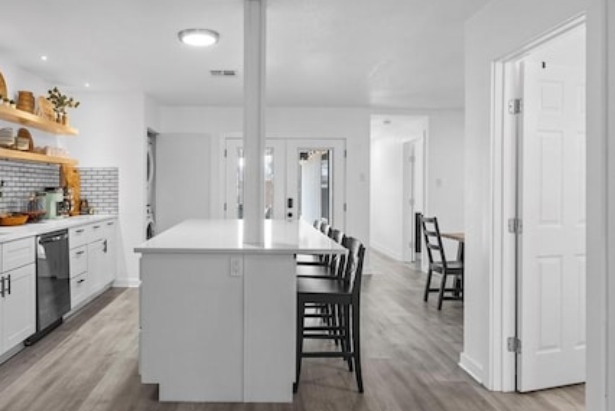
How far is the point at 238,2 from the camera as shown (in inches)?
119

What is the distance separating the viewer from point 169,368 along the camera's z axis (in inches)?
112

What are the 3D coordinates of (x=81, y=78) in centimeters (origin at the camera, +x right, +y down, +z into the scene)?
(-242, -136, 509)

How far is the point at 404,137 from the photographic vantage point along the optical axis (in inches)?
361

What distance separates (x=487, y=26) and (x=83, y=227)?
3.91 m

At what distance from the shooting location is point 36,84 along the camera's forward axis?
195 inches

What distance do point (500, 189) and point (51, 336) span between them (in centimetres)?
358

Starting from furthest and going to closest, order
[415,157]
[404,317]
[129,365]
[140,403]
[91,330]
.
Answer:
[415,157], [404,317], [91,330], [129,365], [140,403]

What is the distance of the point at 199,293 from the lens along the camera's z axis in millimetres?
2865

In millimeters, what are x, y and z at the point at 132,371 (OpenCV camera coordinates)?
(-1177, 1110, 3282)

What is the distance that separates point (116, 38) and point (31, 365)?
8.16 ft

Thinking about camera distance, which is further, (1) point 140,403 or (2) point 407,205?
(2) point 407,205

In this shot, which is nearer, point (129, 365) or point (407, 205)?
point (129, 365)

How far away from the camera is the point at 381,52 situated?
14.2ft

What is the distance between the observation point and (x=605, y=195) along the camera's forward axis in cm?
223

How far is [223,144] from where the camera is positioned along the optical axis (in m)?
6.94

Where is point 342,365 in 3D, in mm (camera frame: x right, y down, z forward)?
(235, 1121, 3602)

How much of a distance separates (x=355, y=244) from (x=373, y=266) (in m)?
4.89

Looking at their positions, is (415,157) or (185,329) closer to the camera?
(185,329)

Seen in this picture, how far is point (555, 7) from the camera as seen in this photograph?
2562 mm

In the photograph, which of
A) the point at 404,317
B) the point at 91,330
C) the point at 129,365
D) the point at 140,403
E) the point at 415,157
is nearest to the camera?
the point at 140,403

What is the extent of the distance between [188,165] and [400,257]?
13.2ft

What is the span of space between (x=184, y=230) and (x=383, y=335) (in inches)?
74.9
